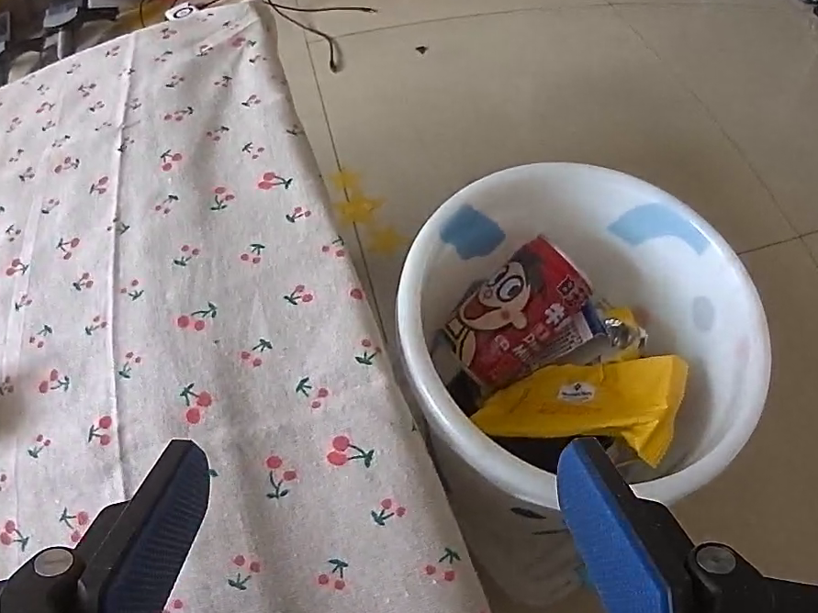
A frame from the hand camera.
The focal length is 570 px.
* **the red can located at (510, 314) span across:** 52 millimeters.
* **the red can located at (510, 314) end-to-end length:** 84 millimeters.
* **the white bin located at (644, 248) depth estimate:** 313 millimeters.
